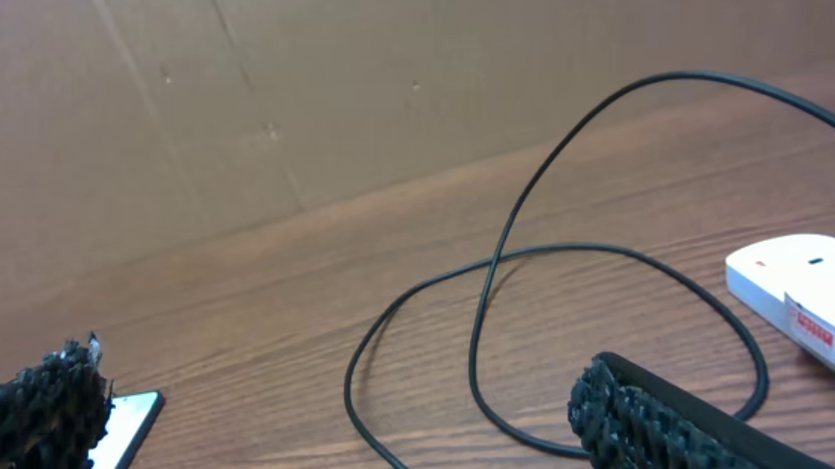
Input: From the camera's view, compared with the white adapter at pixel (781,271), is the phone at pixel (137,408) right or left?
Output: left
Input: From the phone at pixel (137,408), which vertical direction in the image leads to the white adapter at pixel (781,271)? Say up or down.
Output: up
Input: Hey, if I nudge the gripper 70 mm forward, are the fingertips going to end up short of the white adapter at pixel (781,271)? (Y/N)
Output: Y
